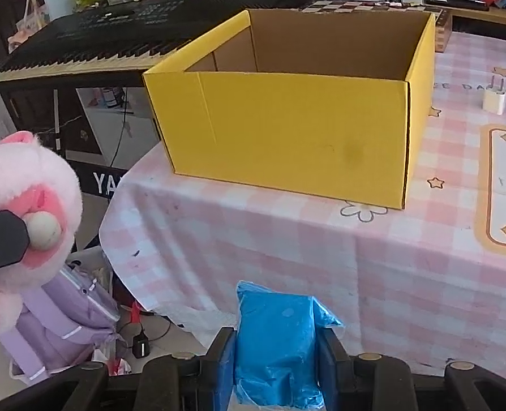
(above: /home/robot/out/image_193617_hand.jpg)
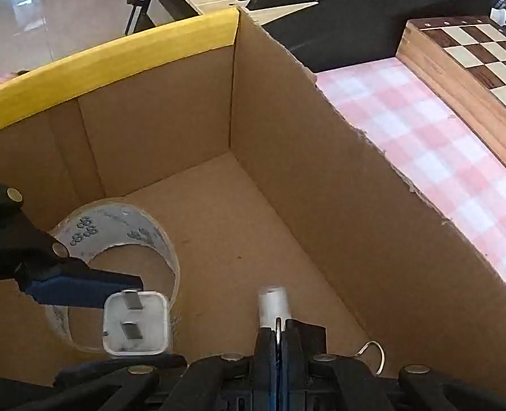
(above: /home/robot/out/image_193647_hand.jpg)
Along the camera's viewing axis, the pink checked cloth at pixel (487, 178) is 318 millimeters out.
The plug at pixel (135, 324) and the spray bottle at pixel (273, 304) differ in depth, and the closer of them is the plug.
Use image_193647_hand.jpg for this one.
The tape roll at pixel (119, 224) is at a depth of 240 millimeters.
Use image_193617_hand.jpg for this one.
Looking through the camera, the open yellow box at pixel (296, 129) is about 341 millimeters away.
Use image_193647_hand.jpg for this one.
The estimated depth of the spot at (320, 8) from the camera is 402 millimeters.
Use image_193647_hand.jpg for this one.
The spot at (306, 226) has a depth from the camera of 248 millimeters.
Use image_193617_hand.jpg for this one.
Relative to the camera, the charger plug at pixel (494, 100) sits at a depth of 445 millimeters.
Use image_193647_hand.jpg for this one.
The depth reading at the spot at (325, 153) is 198 millimeters.
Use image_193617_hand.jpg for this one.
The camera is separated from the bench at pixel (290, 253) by 397 millimeters.
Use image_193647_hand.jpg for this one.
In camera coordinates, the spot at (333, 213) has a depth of 212 millimeters.
